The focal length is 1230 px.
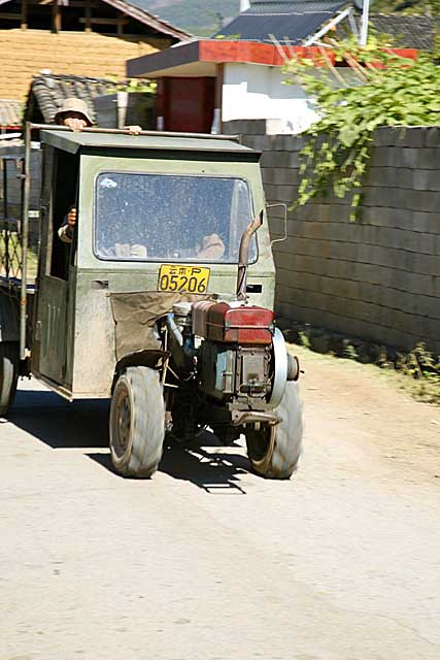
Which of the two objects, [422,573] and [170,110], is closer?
[422,573]

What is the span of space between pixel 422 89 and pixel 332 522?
692 centimetres

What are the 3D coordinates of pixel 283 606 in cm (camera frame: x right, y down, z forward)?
(28, 122, 545)

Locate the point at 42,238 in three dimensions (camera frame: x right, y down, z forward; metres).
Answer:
(-1.27, -0.65, 8.78)

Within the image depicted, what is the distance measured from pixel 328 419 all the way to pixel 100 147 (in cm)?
316

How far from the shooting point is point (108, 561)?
604 cm

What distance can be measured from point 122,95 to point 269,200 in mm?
6504

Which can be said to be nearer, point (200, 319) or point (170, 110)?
point (200, 319)

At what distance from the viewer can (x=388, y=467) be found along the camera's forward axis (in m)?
8.48

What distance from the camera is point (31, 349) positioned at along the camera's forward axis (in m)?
9.23

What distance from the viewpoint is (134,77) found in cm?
2019

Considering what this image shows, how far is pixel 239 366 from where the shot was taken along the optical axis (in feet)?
23.6

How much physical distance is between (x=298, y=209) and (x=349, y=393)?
3736 mm

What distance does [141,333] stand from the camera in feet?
26.2

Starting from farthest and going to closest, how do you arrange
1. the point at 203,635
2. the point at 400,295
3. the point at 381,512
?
the point at 400,295, the point at 381,512, the point at 203,635

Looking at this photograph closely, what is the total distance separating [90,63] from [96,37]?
784 millimetres

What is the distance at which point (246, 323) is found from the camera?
23.5 feet

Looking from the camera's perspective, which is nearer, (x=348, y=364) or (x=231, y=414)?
(x=231, y=414)

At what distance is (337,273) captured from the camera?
43.7 ft

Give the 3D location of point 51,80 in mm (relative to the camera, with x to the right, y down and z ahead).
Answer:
(-3441, -5067, 25047)

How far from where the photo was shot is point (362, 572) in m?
6.03

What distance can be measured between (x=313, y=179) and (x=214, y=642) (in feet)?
30.2

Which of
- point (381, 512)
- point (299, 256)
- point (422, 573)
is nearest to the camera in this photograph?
point (422, 573)
